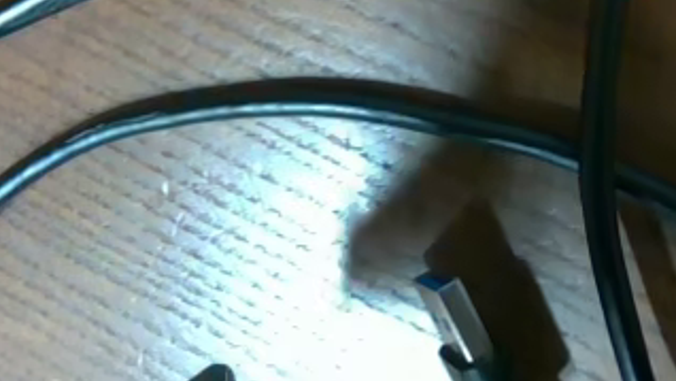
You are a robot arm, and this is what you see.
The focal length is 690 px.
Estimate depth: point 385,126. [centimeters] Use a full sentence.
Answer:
Point 385,126 appears at a camera distance of 10.7 centimeters.
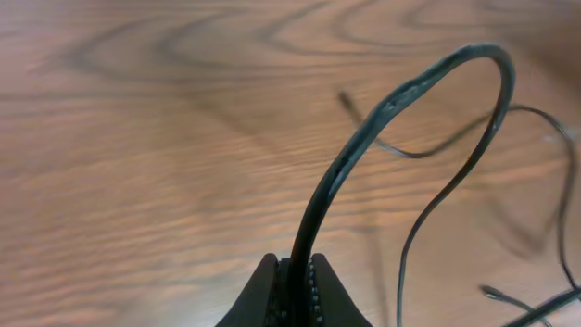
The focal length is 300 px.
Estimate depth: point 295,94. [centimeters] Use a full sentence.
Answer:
Point 295,94 appears at a camera distance of 34.7 centimeters.
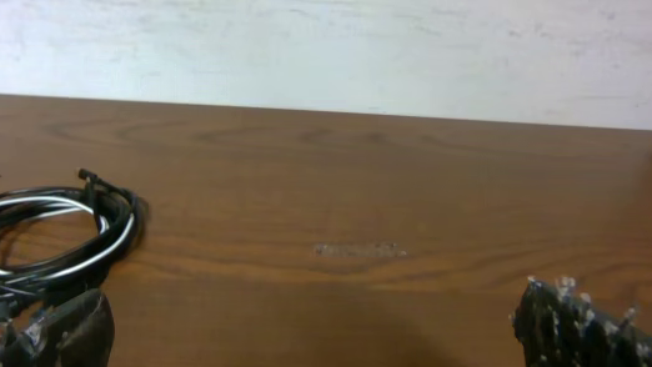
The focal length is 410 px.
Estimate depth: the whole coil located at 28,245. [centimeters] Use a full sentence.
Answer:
The whole coil located at 28,245 appears at a camera distance of 33.1 centimeters.
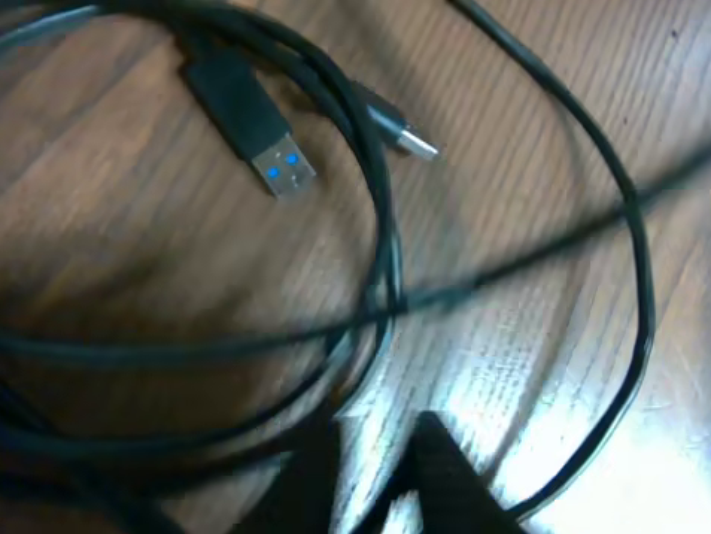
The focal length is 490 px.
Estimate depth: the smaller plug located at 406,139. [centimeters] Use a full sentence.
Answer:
The smaller plug located at 406,139 appears at a camera distance of 14.6 centimeters.
